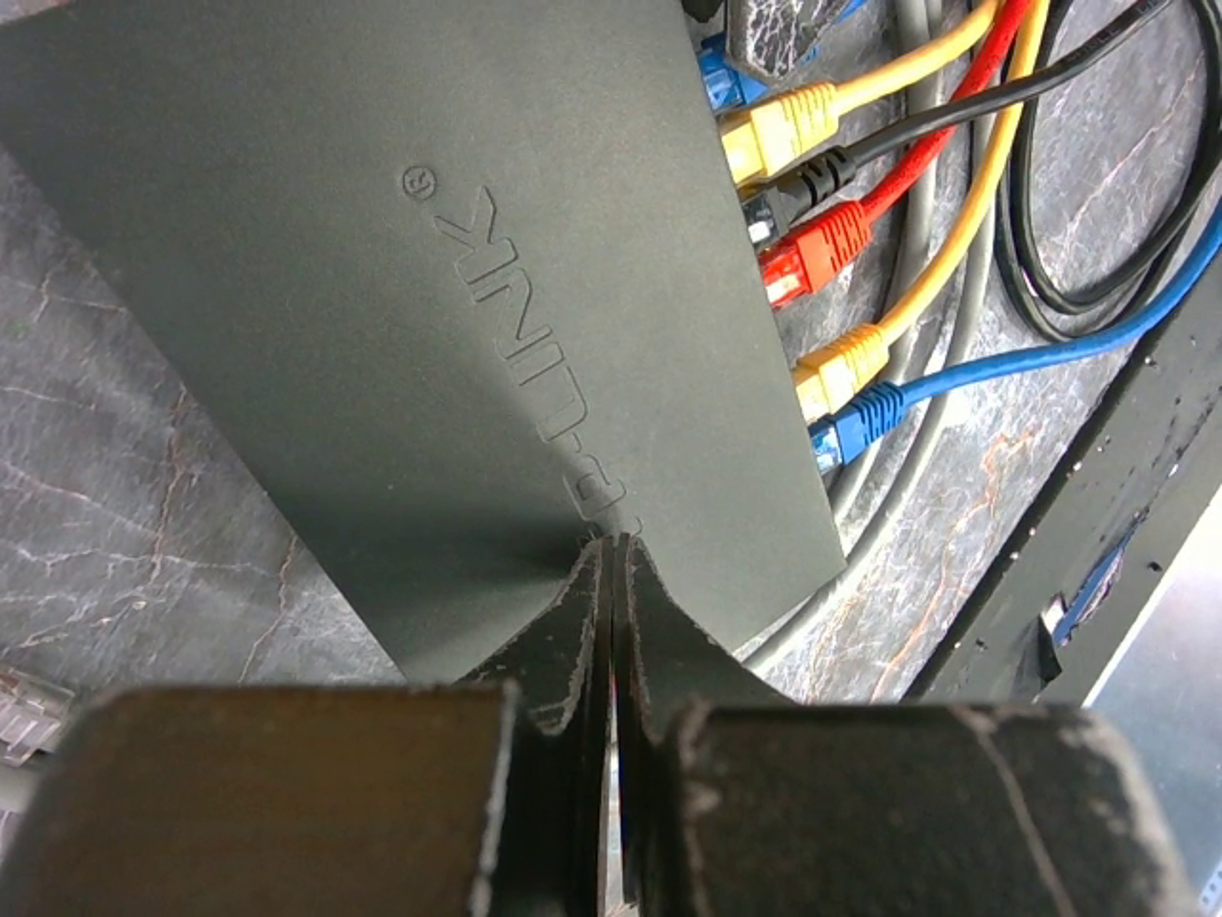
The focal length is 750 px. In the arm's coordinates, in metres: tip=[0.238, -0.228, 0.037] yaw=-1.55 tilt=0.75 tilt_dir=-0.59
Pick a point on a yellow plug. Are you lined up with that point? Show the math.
Yellow plug: at (842, 367)
Where the gripper would land if it went straight down: (603, 547)
Offset right in the picture ~ 0.066 m
Offset up in the picture ~ 0.032 m
Picture right, in the arm's axes = (cos(yaw), sin(yaw)) = (cos(-1.55), sin(-1.55)) = (0.021, -1.000)
Picture up, in the arm's axes = (-sin(yaw), cos(yaw)) = (1.000, 0.021)
Move = offset right * picture right + offset up * picture up = 0.066 * (0.021, -1.000) + 0.032 * (1.000, 0.021) = (0.033, -0.065) m
Target = tip + move = (0.238, -0.228) + (0.033, -0.065) = (0.271, -0.293) m
Length of the move = sqrt(0.033**2 + (-0.065)**2) = 0.073 m
Lined up (within 0.02 m)? 0.073 >= 0.02, so no
